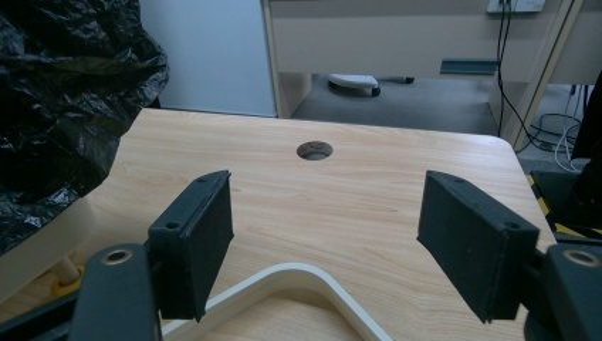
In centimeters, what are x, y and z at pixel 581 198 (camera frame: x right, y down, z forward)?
(102.3, 10.1, 111.3)

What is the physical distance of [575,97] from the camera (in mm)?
1761

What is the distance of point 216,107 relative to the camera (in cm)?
182.1

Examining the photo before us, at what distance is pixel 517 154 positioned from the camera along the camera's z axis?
1.396 metres

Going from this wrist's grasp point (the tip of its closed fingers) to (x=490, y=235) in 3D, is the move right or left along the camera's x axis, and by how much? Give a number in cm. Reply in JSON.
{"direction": "right", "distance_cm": 3.3}

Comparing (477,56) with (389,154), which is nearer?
(389,154)

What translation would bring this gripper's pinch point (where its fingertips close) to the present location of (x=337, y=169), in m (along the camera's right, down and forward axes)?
(0.037, -0.007, 0.269)

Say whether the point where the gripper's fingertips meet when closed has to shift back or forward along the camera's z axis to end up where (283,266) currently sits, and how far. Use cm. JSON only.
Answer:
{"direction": "forward", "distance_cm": 11.7}

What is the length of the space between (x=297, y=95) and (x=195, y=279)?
74.40 inches

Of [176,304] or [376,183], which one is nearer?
[176,304]

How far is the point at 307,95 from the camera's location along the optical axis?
206.4 centimetres

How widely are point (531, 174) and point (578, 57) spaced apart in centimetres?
45.4

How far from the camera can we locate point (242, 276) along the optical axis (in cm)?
26.5

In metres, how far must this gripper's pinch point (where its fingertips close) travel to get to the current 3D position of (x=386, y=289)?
0.171

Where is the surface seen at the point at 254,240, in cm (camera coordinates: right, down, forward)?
(-4.3, 6.8, 29.6)

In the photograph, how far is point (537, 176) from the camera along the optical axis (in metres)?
1.238

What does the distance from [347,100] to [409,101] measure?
14.96 inches

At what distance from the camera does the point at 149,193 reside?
368 mm

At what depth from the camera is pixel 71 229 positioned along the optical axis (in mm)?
220

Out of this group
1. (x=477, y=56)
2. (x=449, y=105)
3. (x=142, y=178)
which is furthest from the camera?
(x=449, y=105)

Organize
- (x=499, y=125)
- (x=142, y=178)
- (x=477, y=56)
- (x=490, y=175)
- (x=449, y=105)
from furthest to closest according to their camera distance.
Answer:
(x=449, y=105), (x=499, y=125), (x=477, y=56), (x=142, y=178), (x=490, y=175)

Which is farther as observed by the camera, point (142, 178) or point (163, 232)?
point (142, 178)

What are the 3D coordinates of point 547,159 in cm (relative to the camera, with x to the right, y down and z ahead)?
(108.5, -4.6, 134.3)

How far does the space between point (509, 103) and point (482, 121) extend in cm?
31.4

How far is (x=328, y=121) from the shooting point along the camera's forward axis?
176.7cm

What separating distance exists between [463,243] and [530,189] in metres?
0.324

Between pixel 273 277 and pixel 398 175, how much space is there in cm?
20.5
